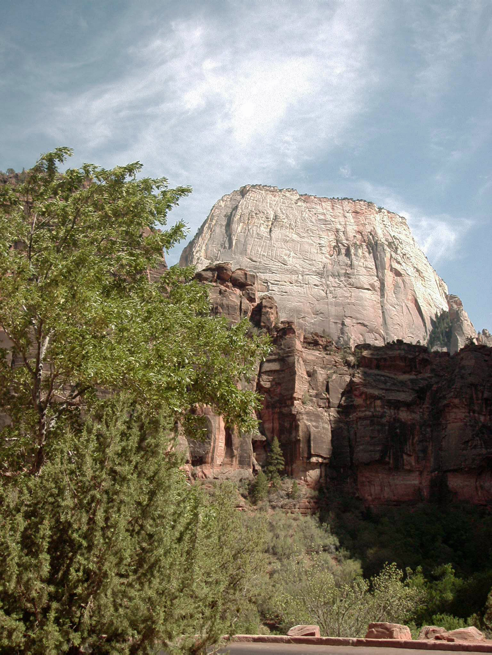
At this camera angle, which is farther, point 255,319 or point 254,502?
point 255,319

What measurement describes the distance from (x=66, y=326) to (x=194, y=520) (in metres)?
4.17

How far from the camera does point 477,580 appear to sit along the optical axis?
38.6 m

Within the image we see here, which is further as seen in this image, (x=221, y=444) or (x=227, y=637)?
(x=221, y=444)

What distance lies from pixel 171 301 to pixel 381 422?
49045mm

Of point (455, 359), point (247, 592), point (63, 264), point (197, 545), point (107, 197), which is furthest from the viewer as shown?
point (455, 359)

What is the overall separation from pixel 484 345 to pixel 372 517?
72.8 feet

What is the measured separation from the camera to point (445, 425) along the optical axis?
59031 mm

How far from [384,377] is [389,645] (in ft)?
161

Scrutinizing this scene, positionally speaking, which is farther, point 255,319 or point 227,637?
point 255,319

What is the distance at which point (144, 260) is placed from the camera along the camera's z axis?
14.5m

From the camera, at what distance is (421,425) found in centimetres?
6059

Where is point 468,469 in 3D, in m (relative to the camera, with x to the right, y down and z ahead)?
(20.23, 12.95, 56.22)

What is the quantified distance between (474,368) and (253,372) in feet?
171

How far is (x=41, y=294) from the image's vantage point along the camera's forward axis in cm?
1160

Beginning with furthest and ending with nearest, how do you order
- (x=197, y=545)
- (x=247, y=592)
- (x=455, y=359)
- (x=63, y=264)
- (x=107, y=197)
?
(x=455, y=359) → (x=247, y=592) → (x=107, y=197) → (x=63, y=264) → (x=197, y=545)

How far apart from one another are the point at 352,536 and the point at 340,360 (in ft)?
70.7

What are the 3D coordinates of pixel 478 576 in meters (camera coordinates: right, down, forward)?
(14.93, 16.00, 39.66)

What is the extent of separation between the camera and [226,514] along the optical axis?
27688 millimetres

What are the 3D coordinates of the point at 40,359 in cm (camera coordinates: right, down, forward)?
(-392, 61, 1177)

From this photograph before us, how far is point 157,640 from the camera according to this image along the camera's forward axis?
923cm

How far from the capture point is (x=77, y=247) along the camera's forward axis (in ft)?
45.6

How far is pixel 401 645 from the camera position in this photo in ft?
53.3
